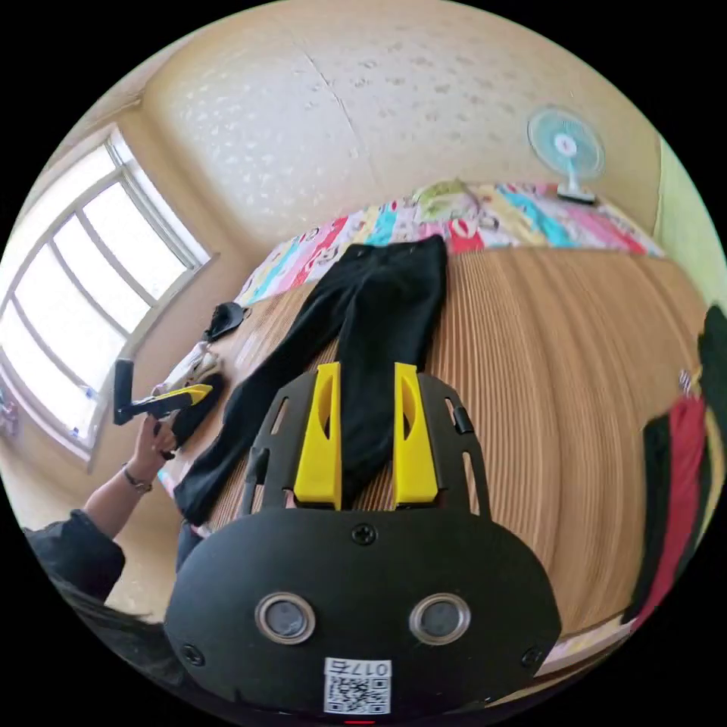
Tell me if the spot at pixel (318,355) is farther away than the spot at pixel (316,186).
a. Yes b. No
b. No
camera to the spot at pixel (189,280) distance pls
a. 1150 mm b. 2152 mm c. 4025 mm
a. 1150 mm
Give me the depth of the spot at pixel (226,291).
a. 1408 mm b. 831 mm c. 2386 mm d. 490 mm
a. 1408 mm
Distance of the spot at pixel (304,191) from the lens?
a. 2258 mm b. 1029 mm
b. 1029 mm
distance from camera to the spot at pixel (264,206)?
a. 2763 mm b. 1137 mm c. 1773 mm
b. 1137 mm
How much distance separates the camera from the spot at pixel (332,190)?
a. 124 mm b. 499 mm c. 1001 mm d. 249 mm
c. 1001 mm
